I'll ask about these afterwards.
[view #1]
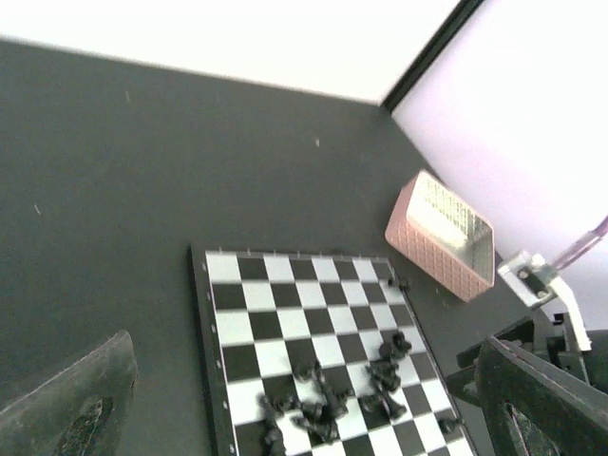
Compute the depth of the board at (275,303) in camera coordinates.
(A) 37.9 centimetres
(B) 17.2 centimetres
A
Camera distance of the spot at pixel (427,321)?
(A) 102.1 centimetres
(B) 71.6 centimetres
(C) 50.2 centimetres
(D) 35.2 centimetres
C
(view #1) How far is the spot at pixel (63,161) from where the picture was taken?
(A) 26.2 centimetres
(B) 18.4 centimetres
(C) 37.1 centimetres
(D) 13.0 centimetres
C
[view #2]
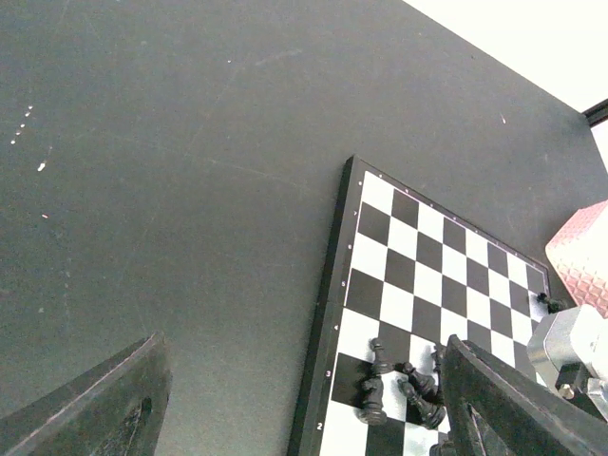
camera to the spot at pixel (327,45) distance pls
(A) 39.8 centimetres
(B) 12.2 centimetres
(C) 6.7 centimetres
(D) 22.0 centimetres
A
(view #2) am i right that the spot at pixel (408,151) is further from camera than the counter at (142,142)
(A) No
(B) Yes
B
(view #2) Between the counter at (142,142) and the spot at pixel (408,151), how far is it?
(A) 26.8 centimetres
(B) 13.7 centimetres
A
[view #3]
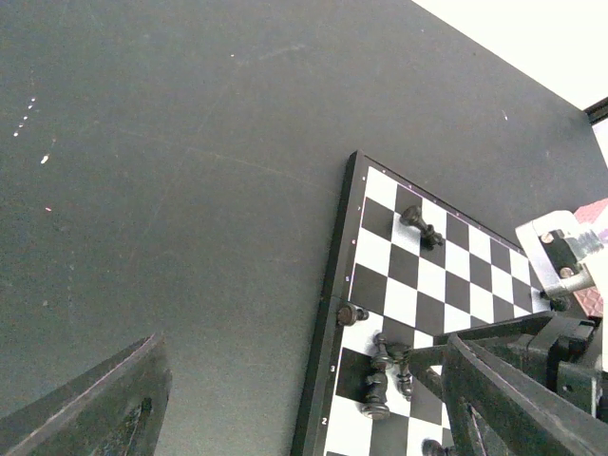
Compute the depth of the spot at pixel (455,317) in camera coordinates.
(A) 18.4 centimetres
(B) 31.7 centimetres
B
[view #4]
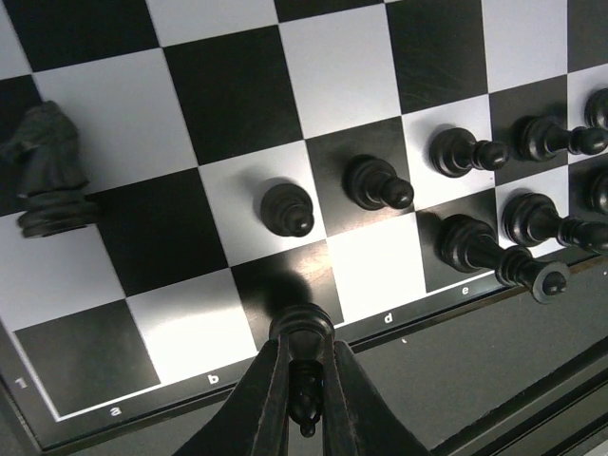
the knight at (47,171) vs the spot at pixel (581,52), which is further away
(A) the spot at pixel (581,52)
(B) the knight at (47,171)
A
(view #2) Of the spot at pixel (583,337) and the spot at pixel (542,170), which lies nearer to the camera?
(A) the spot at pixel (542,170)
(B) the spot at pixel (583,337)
B
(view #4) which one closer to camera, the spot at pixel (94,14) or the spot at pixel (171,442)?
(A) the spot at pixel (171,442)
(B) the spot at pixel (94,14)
B
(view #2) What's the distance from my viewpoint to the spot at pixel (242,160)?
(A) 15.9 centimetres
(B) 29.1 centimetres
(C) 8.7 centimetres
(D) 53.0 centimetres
B
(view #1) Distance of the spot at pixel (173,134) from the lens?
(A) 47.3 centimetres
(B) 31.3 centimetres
A
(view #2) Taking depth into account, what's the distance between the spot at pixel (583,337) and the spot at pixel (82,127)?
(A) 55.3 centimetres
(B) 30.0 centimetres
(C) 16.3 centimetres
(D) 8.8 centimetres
B
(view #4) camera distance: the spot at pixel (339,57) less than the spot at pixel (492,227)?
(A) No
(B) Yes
B
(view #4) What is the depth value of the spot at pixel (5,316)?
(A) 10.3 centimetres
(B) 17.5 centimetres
A
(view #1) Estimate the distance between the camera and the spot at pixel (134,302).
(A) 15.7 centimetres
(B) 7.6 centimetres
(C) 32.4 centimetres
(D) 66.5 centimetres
C
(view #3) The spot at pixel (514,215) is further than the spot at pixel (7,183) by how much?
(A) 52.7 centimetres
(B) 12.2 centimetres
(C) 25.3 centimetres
C
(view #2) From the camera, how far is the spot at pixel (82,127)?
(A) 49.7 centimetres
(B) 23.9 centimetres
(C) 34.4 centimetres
B
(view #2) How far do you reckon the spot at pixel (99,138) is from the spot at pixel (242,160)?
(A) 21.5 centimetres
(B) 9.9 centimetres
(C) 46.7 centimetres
B
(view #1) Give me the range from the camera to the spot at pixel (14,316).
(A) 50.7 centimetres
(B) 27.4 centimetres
B
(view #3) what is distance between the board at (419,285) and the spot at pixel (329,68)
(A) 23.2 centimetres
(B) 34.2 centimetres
A
